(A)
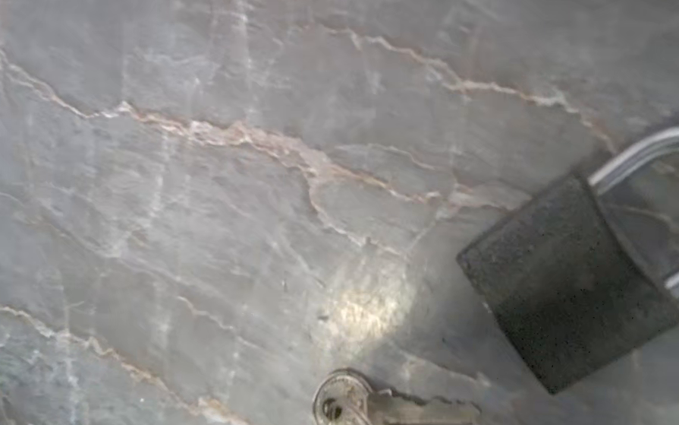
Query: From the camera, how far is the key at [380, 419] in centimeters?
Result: 12.1 cm
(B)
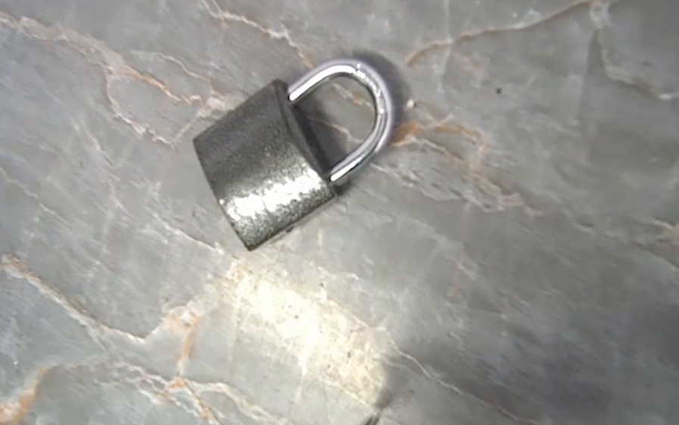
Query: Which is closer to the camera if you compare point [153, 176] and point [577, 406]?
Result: point [577, 406]
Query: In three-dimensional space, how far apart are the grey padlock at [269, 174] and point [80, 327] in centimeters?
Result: 8.5 cm
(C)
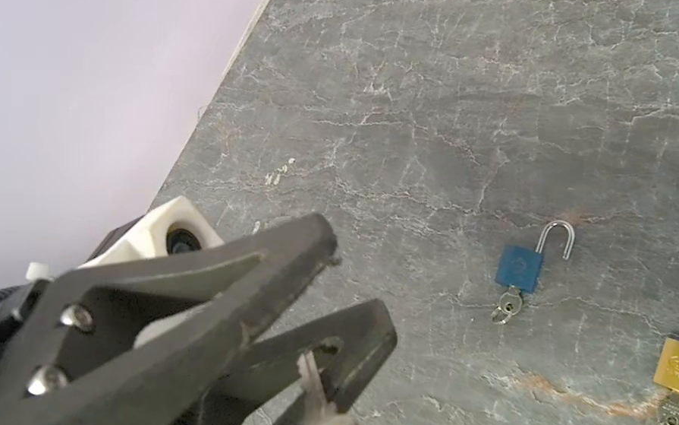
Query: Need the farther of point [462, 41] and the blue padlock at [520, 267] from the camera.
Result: point [462, 41]
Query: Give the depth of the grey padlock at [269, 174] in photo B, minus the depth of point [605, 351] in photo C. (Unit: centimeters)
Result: -15.9 cm
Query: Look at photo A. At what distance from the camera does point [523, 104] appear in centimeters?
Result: 10.4 cm
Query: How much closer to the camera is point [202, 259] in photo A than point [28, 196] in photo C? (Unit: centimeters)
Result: 39.6 cm
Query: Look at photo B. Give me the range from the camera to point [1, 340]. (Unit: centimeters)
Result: 17.5 cm
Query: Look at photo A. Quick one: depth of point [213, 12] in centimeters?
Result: 13.0 cm
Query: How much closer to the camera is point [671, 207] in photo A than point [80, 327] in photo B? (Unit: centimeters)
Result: 7.0 cm
